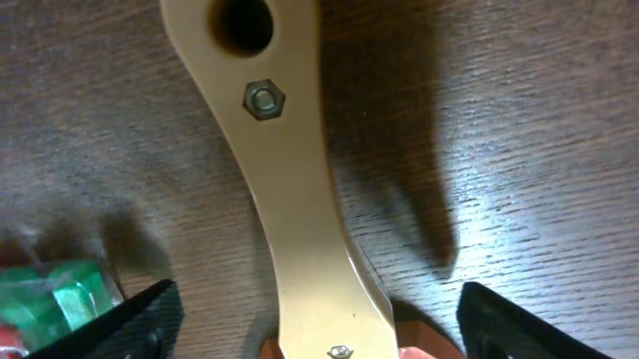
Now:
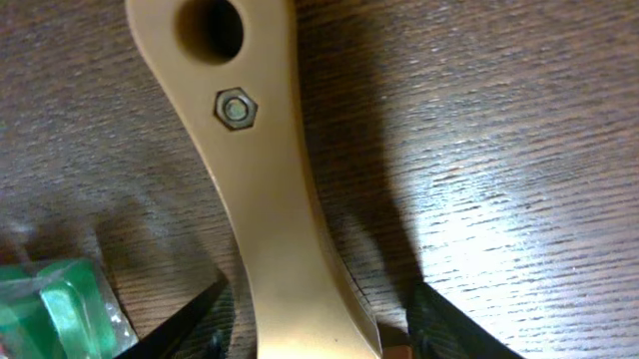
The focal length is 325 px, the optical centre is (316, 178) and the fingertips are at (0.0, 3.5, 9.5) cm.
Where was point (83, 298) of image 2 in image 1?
[92, 296]
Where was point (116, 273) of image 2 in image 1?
[120, 271]
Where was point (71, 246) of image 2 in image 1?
[77, 248]
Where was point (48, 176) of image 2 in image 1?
[54, 184]
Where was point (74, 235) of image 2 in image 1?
[80, 238]
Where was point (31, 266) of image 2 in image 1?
[41, 267]
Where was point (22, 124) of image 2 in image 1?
[28, 138]
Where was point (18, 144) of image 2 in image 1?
[25, 156]
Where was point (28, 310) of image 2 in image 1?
[43, 308]
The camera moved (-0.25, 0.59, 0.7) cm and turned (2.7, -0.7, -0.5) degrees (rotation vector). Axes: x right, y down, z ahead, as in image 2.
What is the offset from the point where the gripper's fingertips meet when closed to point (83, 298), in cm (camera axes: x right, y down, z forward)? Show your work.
In image 1: (92, 296)
Lens distortion: small
Without the rotation = (92, 296) rotated by (-2.7, 0.7, 0.5) degrees = (93, 311)
Shift in y = 311 − 298 = 13 px
Pixels from centre = 311 − 178 = 133 px
Depth = (focal length × move down − pixels from centre × move ahead) ÷ shift = (325 × 0.59 − 133 × 0.7) ÷ 13 = (191.75 − 93.1) ÷ 13 = 98.65 ÷ 13 = 7.6 cm
Right of the camera = (x − centre x) × depth ÷ focal length = (83 − 316) × 7.6 ÷ 325 = -5.4 cm
Down from the camera = (y − centre y) × depth ÷ focal length = (298 − 178) × 7.6 ÷ 325 = 2.8 cm
From the fingertips = (right, down, depth) − fingertips = (-5.4, 2.8, 7.6) − (0.0, 3.5, 9.5) = (-5.4, -0.7, -1.9) cm
Between the fingers? no
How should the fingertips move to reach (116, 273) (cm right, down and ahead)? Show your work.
In image 1: (120, 271)
Lens distortion: small
Without the rotation = (120, 271) rotated by (-2.7, 0.7, 0.5) degrees = (122, 285)
Shift in y = 285 − 273 = 12 px
Pixels from centre = 285 − 178 = 107 px
Depth = (focal length × move down − pixels from centre × move ahead) ÷ shift = (325 × 0.59 − 107 × 0.7) ÷ 12 = (191.75 − 74.9) ÷ 12 = 116.85 ÷ 12 = 9.7 cm
Right of the camera = (x − centre x) × depth ÷ focal length = (116 − 316) × 9.7 ÷ 325 = -6.0 cm
Down from the camera = (y − centre y) × depth ÷ focal length = (273 − 178) × 9.7 ÷ 325 = 2.8 cm
From the fingertips = (right, down, depth) − fingertips = (-6.0, 2.8, 9.7) − (0.0, 3.5, 9.5) = (-6.0, -0.7, 0.2) cm
Between the fingers? no
